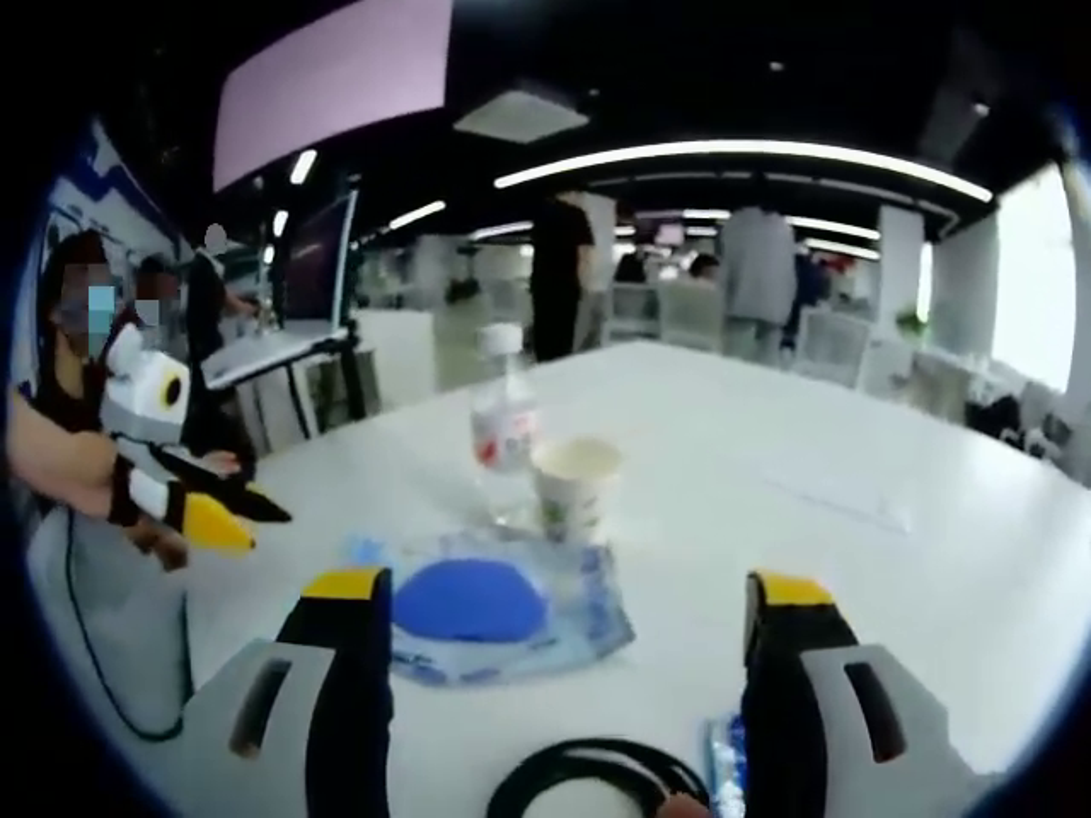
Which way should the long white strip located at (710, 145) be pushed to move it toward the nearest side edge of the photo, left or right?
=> Right
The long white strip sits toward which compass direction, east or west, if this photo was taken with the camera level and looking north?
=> East
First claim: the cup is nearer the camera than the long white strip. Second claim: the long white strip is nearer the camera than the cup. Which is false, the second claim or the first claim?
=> The second claim
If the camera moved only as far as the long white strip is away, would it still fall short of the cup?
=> No
